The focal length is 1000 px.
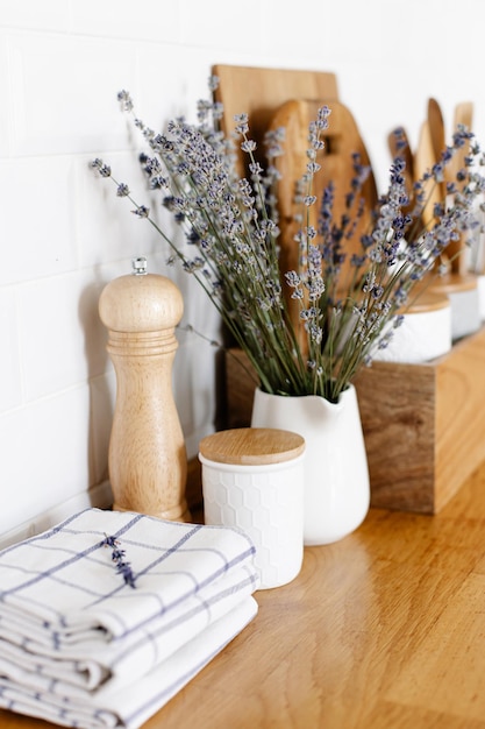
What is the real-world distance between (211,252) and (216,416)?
0.30 metres

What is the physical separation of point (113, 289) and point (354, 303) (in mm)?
297

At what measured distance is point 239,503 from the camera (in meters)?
0.94

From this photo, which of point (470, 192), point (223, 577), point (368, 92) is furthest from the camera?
point (368, 92)

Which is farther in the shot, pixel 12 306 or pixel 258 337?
pixel 258 337

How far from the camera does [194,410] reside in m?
1.20

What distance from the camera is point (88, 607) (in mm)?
733

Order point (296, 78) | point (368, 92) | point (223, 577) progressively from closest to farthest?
point (223, 577) → point (296, 78) → point (368, 92)

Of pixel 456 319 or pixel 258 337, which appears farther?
pixel 456 319

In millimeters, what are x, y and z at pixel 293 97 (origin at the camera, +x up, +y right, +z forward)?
(348, 67, 1305)

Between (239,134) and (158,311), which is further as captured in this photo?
(239,134)

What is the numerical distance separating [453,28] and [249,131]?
0.78m

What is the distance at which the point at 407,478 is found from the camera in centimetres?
116

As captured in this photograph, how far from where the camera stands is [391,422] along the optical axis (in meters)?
1.15

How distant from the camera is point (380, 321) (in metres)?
1.03

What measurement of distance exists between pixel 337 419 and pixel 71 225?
0.33m

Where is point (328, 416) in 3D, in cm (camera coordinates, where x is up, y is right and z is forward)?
(-5, 9, 103)

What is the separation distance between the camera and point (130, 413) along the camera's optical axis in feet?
3.23

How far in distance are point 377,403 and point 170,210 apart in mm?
325

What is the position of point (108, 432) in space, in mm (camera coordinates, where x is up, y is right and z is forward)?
(-72, -141, 1055)

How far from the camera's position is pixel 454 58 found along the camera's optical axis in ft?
5.98

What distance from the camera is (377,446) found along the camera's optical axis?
3.81 feet

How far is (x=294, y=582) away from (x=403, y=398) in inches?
10.6
